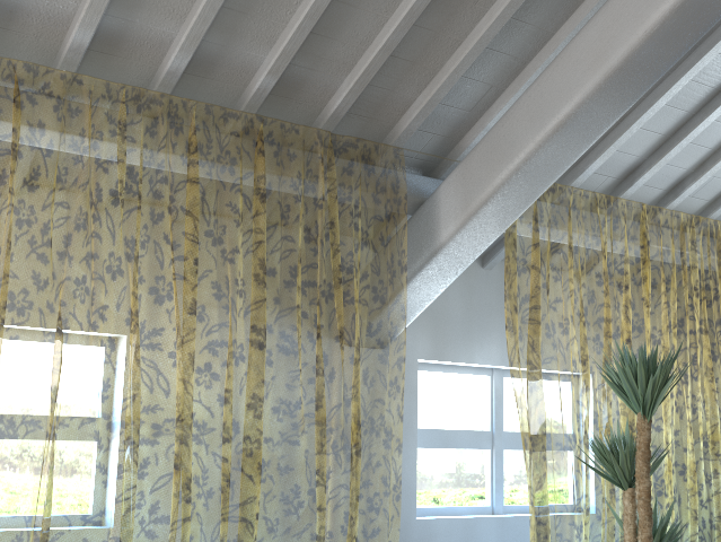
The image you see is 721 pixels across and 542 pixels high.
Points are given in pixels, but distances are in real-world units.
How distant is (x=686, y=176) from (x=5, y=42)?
406 cm

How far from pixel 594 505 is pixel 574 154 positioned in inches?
308

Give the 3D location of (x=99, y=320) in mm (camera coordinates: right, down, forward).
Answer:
(-2340, 438, 9108)

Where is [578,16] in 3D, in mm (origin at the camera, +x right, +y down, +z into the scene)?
(1037, -1211, 4694)

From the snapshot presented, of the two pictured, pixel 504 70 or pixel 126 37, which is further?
pixel 504 70

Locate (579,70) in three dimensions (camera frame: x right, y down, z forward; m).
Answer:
(0.97, -0.89, 4.38)

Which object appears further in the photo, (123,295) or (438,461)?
(123,295)

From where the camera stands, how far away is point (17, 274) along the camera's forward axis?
9.50m

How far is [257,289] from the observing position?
47.4 ft

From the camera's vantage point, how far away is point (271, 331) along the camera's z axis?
399 inches

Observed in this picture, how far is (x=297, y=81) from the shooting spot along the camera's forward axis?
4704 millimetres

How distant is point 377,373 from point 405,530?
190 inches

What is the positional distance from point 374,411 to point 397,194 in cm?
230

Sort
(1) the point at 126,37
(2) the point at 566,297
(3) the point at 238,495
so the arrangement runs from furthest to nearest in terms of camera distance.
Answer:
1. (2) the point at 566,297
2. (3) the point at 238,495
3. (1) the point at 126,37

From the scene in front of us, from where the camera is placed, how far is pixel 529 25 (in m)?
4.73

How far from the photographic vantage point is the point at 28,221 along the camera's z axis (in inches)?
379

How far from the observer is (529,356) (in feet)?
53.1

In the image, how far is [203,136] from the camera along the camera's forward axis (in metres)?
10.1

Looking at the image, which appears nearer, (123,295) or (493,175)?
(493,175)

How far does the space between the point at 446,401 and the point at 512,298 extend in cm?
968

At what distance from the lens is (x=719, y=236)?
18.8m

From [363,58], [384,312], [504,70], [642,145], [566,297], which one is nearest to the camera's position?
[363,58]

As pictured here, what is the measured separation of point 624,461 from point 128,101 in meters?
7.11
